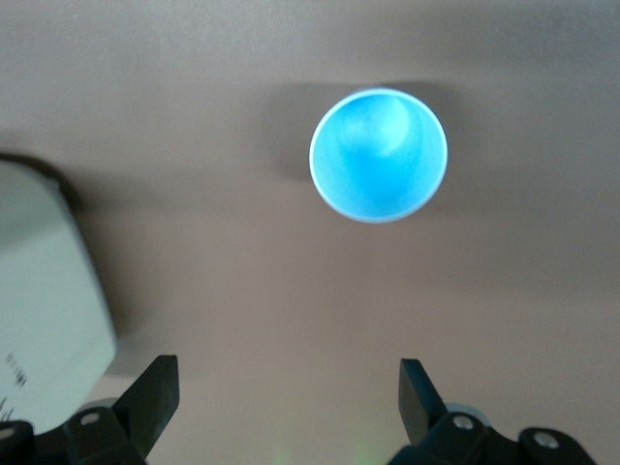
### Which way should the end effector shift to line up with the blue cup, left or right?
right

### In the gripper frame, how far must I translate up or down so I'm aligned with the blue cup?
up 0.121 m

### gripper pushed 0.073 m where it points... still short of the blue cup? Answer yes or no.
yes

